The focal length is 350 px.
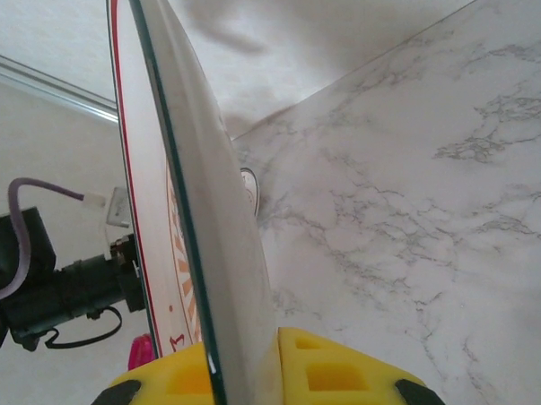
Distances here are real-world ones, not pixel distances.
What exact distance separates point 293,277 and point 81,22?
1.575 ft

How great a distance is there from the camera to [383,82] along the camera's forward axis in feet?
1.494

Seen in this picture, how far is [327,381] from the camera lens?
71 mm

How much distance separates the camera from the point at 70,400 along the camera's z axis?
677 millimetres

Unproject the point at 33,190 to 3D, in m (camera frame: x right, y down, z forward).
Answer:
(-0.469, -0.024, 0.688)

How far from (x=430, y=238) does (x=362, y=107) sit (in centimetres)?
21.9

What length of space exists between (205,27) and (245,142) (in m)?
0.323

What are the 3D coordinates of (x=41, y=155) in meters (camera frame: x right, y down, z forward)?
(-0.462, -0.095, 0.702)

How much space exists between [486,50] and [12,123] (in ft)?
2.590

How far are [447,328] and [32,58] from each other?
77.1cm

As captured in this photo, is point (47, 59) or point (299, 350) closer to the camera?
point (299, 350)

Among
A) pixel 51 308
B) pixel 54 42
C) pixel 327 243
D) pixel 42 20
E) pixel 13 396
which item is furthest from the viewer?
pixel 13 396

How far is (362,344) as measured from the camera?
1.192 ft

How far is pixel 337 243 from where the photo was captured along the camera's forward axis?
1.440 feet

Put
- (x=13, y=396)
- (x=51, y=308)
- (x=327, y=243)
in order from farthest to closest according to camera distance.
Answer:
(x=13, y=396) → (x=327, y=243) → (x=51, y=308)

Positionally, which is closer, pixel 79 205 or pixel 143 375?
pixel 143 375

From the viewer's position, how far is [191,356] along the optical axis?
0.073 m

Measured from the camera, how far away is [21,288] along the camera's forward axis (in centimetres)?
33.9

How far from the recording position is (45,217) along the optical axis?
69.3 cm

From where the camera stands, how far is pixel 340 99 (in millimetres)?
524

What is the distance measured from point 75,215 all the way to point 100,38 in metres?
0.363

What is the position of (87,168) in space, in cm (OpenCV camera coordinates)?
(-39.1, -7.4, 74.6)
